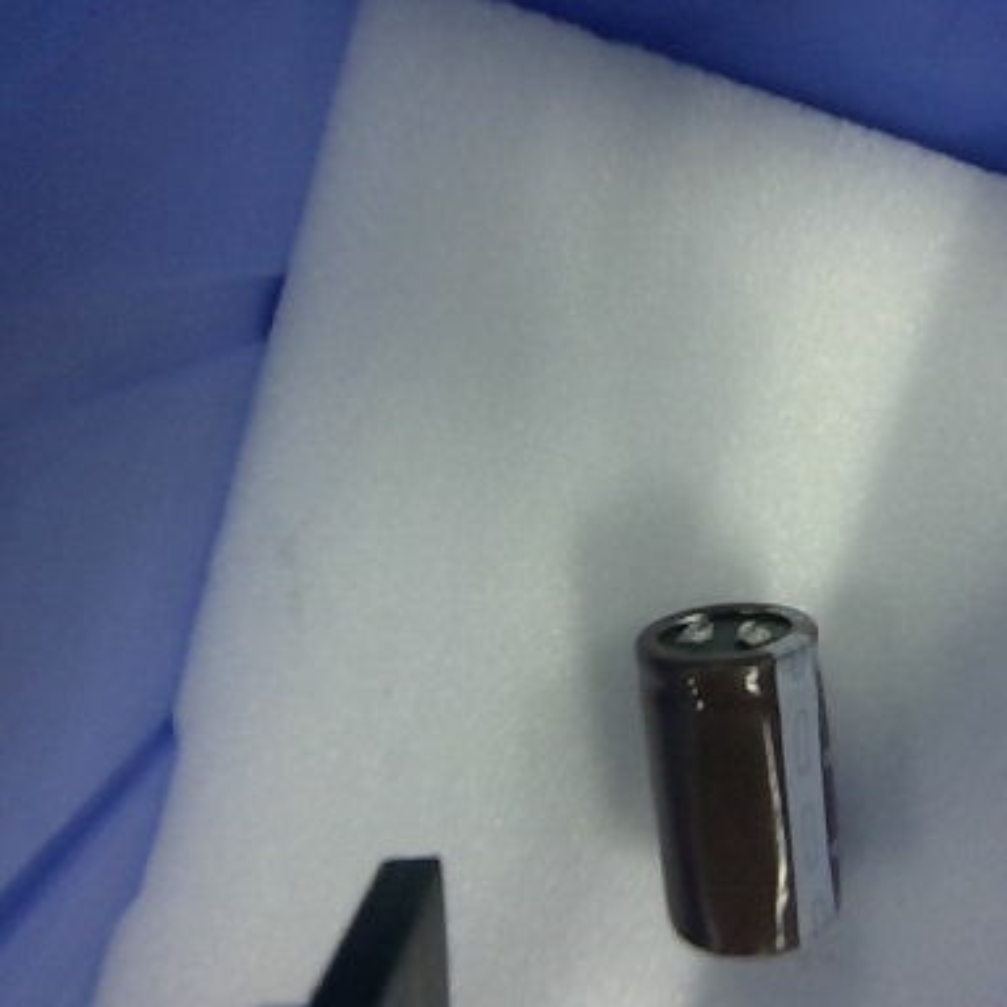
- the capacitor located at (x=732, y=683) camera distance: 0.20 m
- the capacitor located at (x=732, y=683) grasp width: 0.03 m
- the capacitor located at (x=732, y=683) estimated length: 0.06 m
